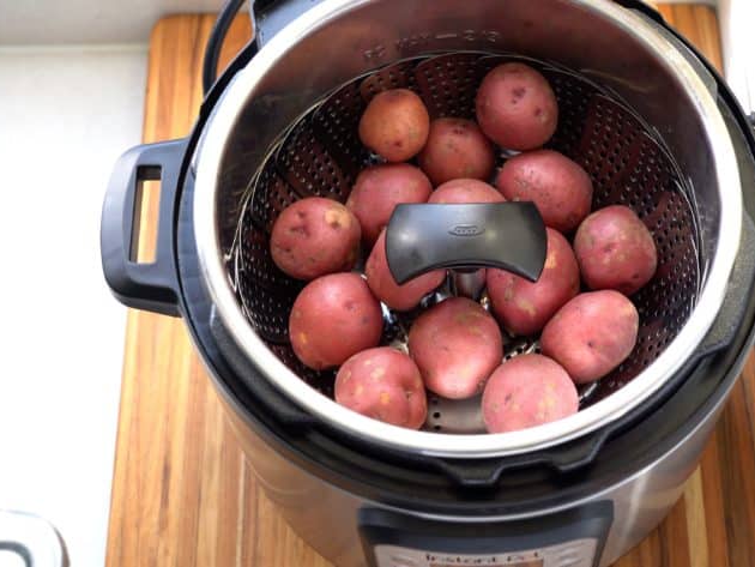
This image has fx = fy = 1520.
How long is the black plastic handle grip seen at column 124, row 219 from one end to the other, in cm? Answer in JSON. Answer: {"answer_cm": 7.8}
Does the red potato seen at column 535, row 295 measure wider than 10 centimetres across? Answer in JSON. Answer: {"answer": false}
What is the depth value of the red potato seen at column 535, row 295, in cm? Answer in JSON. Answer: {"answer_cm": 76.9}
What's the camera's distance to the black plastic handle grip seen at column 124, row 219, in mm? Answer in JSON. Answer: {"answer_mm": 728}
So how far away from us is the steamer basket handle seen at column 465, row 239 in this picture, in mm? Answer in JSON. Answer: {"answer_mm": 692}
